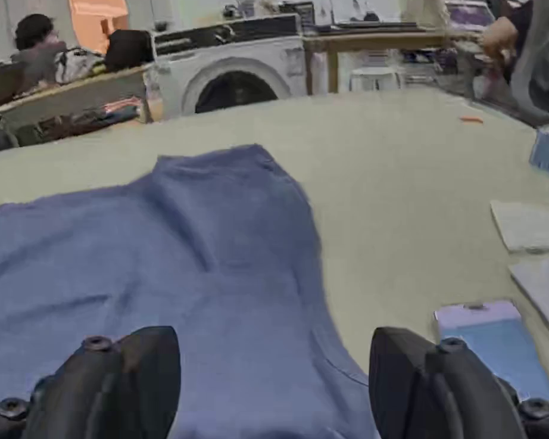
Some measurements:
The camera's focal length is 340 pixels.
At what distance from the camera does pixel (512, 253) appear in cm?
About 27.9 cm.
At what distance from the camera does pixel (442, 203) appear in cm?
About 37.7 cm.
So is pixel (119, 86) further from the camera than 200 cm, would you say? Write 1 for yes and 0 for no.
0
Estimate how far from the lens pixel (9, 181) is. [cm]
About 66.6 cm.
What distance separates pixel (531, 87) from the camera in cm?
About 93.6 cm.
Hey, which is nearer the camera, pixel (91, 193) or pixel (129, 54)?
Pixel (91, 193).
